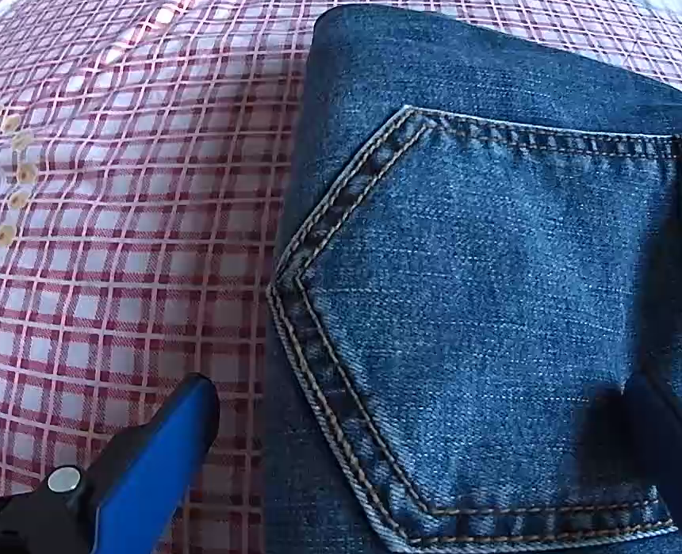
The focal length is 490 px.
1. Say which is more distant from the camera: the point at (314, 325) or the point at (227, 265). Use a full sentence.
Of the point at (314, 325) and the point at (227, 265), the one farther from the camera is the point at (227, 265).
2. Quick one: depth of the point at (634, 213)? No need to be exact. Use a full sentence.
The camera sees the point at (634, 213) at a depth of 11 cm.
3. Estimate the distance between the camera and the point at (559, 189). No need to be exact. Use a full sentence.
From the lens, the point at (559, 189) is about 11 cm away.
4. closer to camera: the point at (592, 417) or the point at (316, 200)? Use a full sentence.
Looking at the point at (592, 417) and the point at (316, 200), what sits nearer the lens is the point at (592, 417).
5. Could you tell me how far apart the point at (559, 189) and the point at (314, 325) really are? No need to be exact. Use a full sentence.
Measured in 3D, the distance from the point at (559, 189) to the point at (314, 325) is 7 cm.
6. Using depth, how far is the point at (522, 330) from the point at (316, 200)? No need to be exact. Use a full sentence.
A straight line from the point at (522, 330) to the point at (316, 200) would be 5 cm long.
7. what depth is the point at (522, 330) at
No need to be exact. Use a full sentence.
Relative to the camera, the point at (522, 330) sits at a depth of 10 cm.
